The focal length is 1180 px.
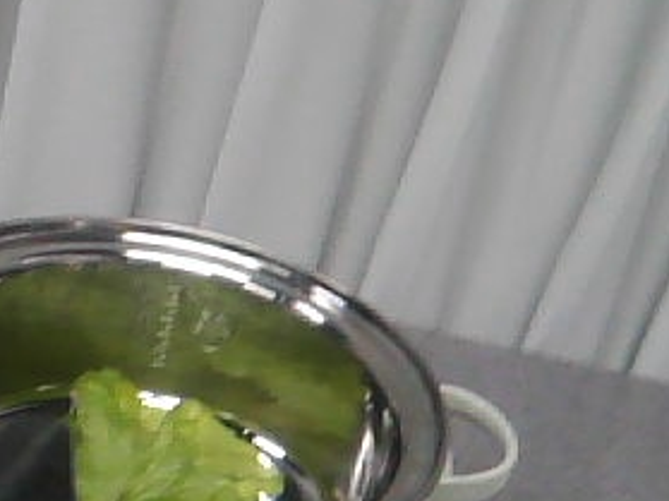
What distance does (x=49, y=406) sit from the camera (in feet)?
1.831

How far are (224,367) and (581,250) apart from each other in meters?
0.339

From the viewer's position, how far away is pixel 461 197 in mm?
825

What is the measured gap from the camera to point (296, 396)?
0.573 meters

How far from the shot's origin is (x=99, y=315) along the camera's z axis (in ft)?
1.872

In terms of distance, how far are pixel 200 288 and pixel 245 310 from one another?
0.080 ft

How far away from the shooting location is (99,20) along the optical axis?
763 mm

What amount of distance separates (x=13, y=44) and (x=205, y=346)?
0.983 feet

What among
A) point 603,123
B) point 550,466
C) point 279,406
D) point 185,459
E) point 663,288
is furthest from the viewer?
point 663,288

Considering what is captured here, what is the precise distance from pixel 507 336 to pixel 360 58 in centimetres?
23.9

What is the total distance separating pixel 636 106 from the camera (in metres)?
0.787

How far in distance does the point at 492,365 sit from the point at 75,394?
375 millimetres

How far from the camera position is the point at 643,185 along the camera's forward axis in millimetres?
808

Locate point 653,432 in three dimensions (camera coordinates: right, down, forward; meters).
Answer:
(0.221, 0.126, 0.825)

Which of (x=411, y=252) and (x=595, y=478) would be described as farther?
(x=411, y=252)

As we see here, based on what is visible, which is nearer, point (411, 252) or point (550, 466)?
point (550, 466)

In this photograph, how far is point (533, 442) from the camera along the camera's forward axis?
2.532ft

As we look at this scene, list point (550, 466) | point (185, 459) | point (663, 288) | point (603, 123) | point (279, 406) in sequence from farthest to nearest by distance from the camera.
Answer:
point (663, 288) → point (603, 123) → point (550, 466) → point (279, 406) → point (185, 459)

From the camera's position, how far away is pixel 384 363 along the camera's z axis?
0.538 m

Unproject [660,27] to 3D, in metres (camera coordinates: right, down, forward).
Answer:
(0.214, -0.146, 0.764)

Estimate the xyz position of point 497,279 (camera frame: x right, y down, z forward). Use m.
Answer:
(0.120, 0.021, 0.868)

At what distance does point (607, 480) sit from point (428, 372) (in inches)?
10.95

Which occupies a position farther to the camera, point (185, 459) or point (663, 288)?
point (663, 288)
